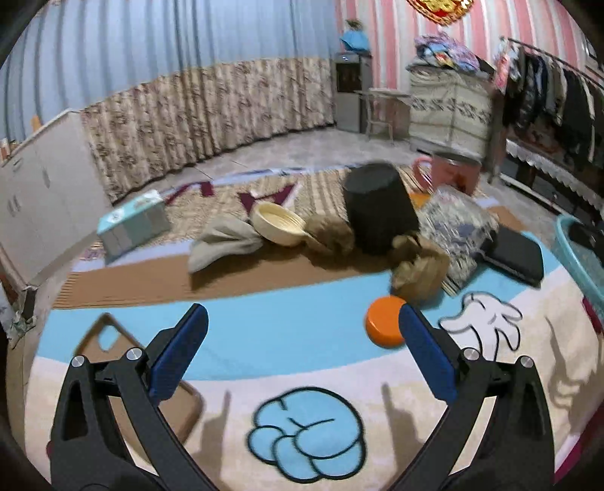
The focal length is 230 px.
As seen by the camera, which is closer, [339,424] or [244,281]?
[339,424]

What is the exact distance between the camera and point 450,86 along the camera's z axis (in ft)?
4.354

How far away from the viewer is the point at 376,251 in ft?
0.730

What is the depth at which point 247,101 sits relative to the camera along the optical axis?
207.4cm

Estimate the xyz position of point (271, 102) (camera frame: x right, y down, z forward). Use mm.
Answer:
(-339, -1523, 2241)

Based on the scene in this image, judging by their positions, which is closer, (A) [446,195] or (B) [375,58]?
(A) [446,195]

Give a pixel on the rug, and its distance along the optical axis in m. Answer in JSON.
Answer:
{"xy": [264, 332], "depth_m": 0.168}

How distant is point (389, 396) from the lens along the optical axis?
0.120 meters

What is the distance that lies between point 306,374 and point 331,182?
290mm

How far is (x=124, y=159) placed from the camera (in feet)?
5.036

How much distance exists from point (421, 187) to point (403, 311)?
11.71 inches

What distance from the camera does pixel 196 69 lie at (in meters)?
1.531

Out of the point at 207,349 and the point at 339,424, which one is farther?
the point at 207,349

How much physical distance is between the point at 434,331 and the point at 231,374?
0.133 meters

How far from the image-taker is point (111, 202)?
1542 millimetres

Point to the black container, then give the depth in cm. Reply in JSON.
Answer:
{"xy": [379, 207], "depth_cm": 19.5}

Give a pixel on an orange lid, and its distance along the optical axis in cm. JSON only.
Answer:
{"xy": [385, 321], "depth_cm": 15.6}

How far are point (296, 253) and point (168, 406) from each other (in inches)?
7.24

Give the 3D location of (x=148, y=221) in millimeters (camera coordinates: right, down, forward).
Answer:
(-207, -25, 266)

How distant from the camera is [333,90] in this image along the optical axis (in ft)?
8.231
